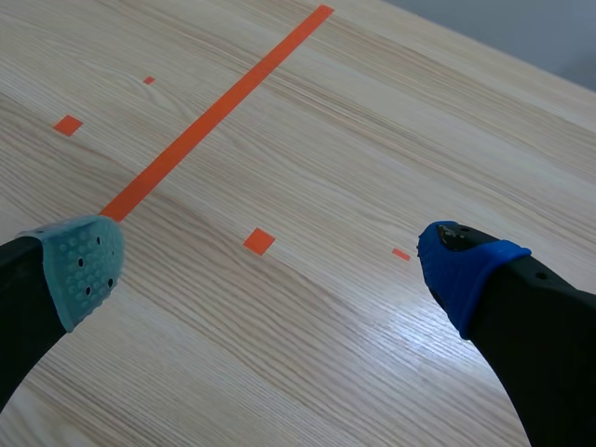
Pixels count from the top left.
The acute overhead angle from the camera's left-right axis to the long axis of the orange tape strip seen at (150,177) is 58 degrees.
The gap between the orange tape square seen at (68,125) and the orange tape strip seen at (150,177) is 0.082 m.
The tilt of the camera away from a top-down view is 28 degrees.
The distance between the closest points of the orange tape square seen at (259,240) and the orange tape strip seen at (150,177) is 0.097 m.
